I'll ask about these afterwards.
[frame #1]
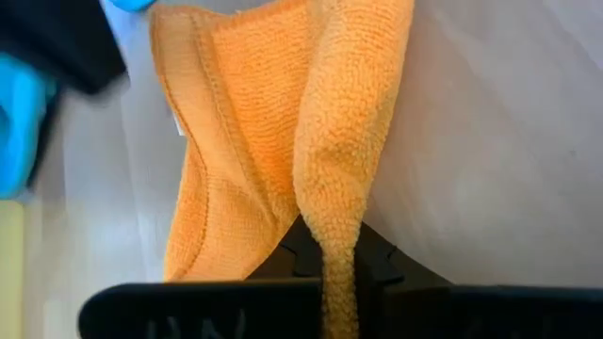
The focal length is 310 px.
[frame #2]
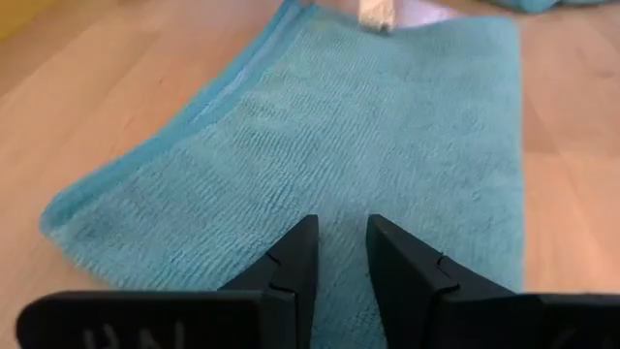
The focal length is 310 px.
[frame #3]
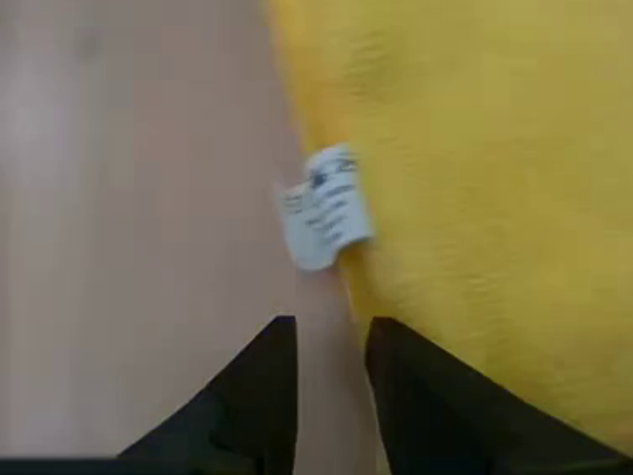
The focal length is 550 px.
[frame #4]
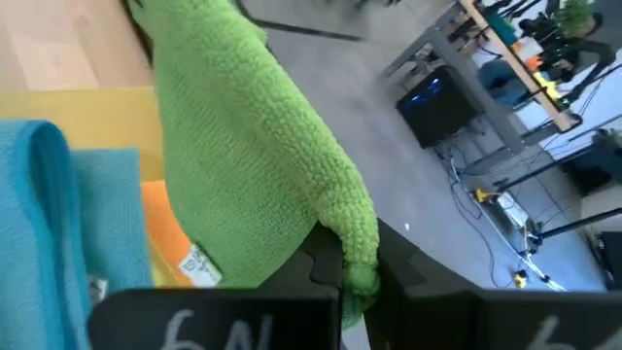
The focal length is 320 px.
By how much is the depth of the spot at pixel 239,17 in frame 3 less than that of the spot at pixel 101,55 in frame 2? 48 millimeters
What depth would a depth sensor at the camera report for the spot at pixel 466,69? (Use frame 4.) 2767 millimeters
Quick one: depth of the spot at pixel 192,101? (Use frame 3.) 136 millimeters
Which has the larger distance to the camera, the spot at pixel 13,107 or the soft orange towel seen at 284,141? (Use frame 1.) The spot at pixel 13,107
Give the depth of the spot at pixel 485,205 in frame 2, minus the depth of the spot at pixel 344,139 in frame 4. -1973 millimeters
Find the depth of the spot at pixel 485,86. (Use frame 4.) 2779 millimeters
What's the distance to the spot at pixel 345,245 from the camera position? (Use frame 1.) 82 millimeters
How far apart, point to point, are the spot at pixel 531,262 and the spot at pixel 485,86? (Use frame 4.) 1709 millimeters
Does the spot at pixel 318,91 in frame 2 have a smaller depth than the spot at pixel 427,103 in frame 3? No
